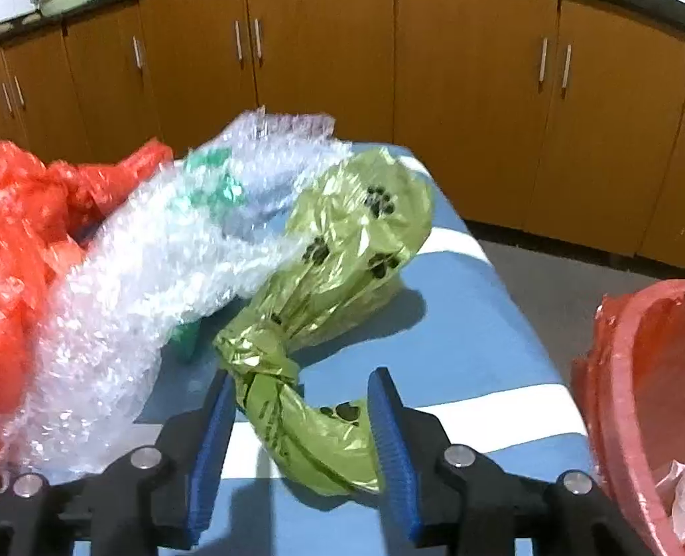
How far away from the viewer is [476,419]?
17.0cm

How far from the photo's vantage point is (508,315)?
0.219m

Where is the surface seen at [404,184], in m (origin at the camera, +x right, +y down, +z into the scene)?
(0.028, -0.042, 0.179)

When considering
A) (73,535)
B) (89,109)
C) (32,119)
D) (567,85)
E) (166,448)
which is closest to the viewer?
(73,535)

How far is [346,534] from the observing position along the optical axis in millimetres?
132

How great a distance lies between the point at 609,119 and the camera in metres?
0.785

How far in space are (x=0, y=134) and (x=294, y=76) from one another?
0.970 meters

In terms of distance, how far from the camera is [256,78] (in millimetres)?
996

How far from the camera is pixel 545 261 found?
3.512 ft

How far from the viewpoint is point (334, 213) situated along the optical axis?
0.183 metres

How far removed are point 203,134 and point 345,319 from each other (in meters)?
1.151

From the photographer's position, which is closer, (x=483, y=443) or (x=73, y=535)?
(x=73, y=535)

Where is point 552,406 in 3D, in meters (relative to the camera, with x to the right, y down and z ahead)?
(0.103, 0.061, 0.173)

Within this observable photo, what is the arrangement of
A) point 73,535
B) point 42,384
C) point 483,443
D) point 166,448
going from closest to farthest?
1. point 73,535
2. point 166,448
3. point 42,384
4. point 483,443

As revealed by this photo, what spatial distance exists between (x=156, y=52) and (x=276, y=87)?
0.415m

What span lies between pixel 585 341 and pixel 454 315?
828 mm

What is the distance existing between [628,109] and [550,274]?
1.633ft

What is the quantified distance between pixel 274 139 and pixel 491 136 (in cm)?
77.4

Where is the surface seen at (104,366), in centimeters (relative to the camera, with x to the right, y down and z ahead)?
(-8.7, 3.3, 13.0)

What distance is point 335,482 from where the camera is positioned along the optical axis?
5.20 inches

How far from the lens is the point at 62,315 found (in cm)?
13.1

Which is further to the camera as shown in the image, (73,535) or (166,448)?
(166,448)

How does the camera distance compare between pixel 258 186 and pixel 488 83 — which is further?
pixel 488 83
